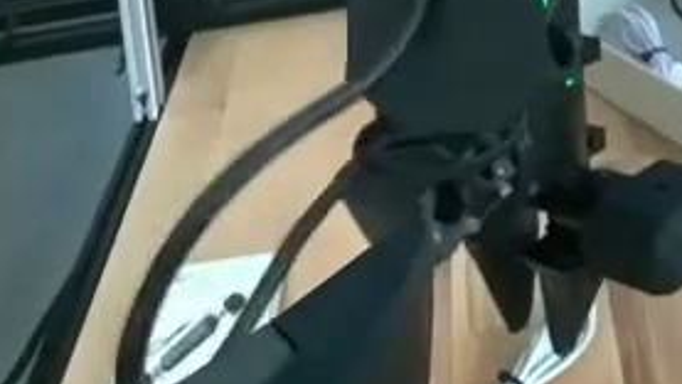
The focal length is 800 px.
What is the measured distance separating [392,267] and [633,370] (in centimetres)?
34.7

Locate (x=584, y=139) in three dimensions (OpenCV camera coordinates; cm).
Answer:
(9.6, -2.0, 30.4)

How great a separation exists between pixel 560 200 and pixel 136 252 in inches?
13.22

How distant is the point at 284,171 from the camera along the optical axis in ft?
1.883

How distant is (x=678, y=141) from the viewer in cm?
47.8

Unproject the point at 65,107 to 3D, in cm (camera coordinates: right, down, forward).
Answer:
(-69.8, -22.8, 224.2)

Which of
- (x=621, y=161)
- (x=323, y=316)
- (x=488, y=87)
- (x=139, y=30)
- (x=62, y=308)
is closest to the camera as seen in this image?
(x=323, y=316)

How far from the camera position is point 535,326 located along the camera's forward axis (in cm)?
42.7

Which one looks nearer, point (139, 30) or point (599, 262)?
point (599, 262)

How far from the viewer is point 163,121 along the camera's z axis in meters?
0.650

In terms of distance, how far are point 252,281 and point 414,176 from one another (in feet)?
0.741

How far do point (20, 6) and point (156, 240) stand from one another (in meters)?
0.352

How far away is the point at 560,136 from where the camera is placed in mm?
291

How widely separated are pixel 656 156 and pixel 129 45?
413 mm

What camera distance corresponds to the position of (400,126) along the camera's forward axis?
0.279 m

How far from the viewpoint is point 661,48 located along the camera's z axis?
0.525m

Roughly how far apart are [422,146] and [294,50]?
40.7 cm

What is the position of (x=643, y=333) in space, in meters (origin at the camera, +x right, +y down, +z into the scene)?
(0.160, 0.076, 0.408)

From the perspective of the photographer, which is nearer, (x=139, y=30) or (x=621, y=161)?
(x=621, y=161)

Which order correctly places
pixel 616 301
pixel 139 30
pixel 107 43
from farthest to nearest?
pixel 107 43 > pixel 139 30 > pixel 616 301

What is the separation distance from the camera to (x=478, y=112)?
0.264 m

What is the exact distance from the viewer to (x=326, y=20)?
0.687 meters

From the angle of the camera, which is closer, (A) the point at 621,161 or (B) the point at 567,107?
(B) the point at 567,107
